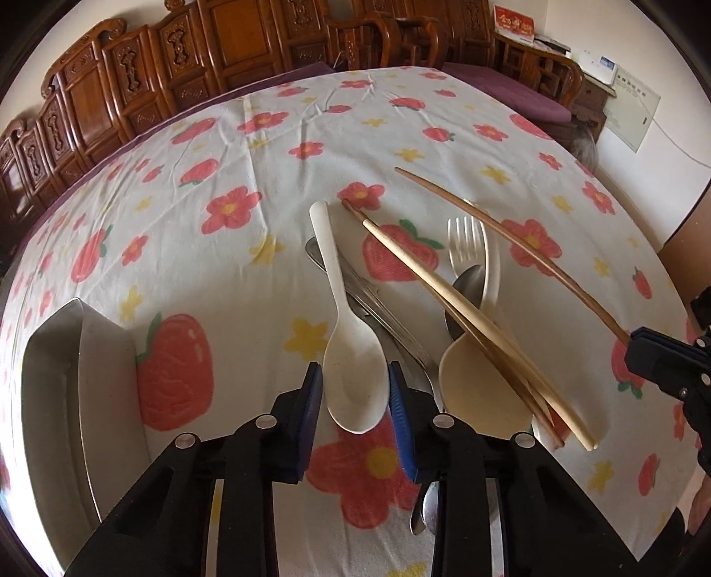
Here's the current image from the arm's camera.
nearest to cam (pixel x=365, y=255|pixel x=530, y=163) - Pixel x=365, y=255.
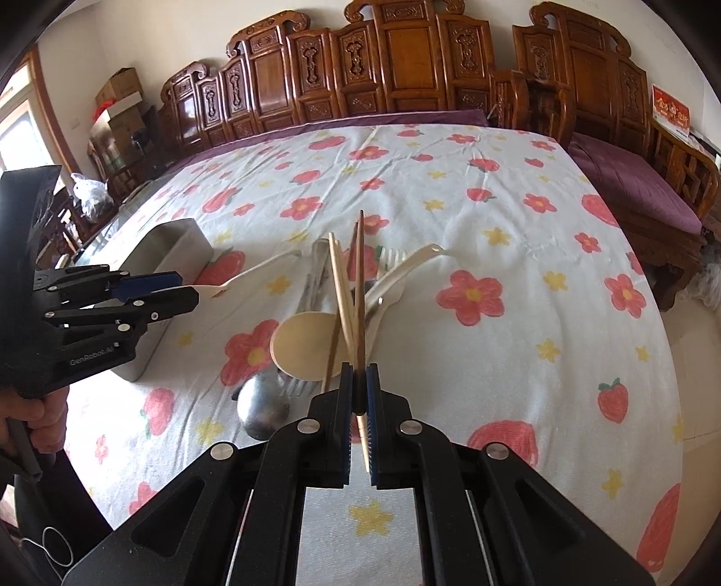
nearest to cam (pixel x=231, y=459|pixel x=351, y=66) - Pixel x=231, y=459.
